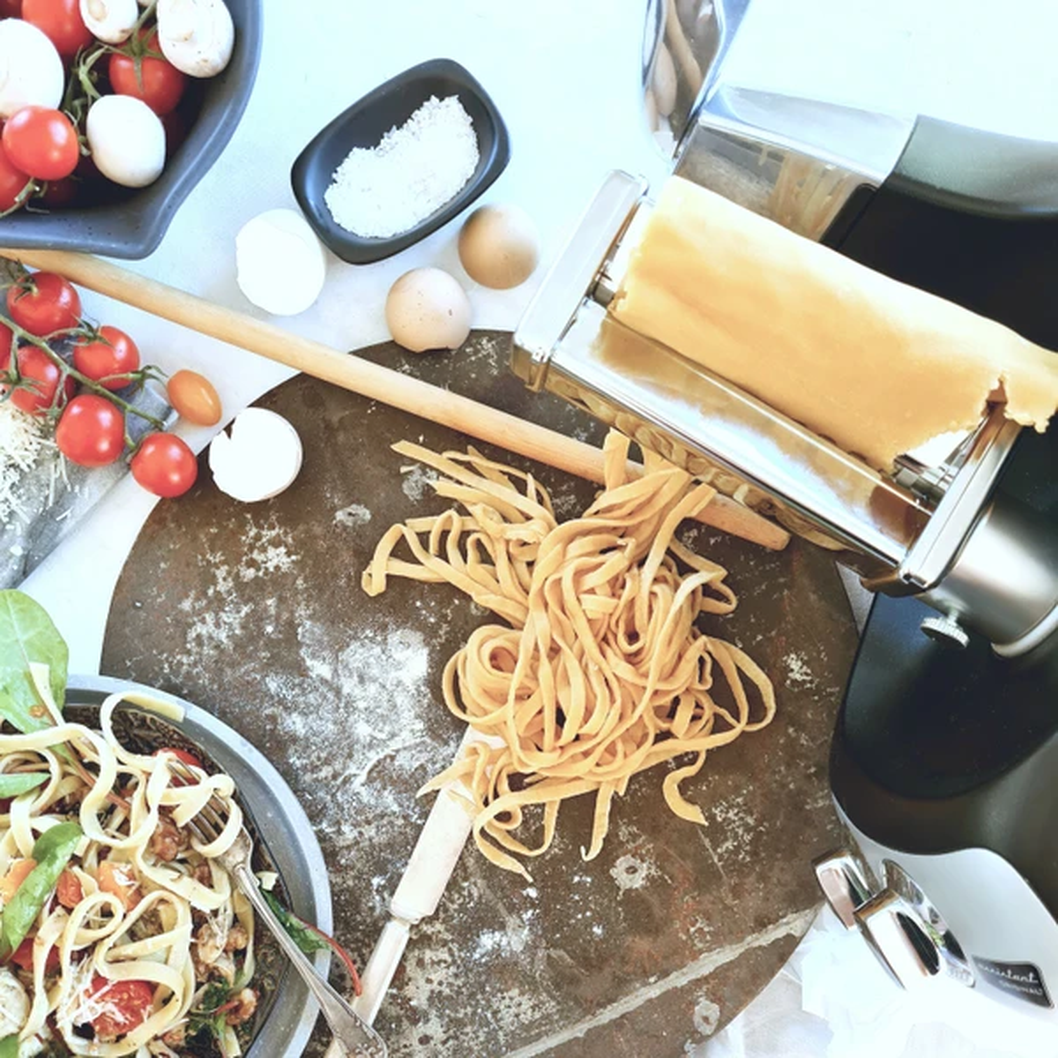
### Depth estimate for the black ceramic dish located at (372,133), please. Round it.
Somewhere near 80 cm.

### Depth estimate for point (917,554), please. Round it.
Somewhere near 59 cm.

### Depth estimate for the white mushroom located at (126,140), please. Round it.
Somewhere near 74 cm.

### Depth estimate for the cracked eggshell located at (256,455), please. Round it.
Somewhere near 78 cm.

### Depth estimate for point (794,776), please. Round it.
Somewhere near 78 cm.

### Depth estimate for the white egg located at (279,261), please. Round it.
Somewhere near 78 cm.

